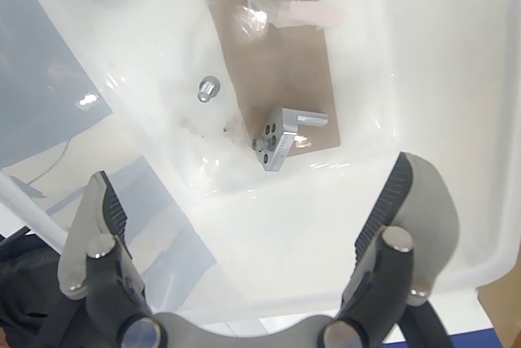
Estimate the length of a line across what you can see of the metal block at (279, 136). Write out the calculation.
Real size ≈ 4.6 cm
Opposite edges: (258, 158), (305, 111)
Apparent size = √((305 − 258)² + (158 − 111)²) = 66 px
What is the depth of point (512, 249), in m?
0.118
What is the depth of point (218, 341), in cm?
5.9
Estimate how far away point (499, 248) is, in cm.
12.0
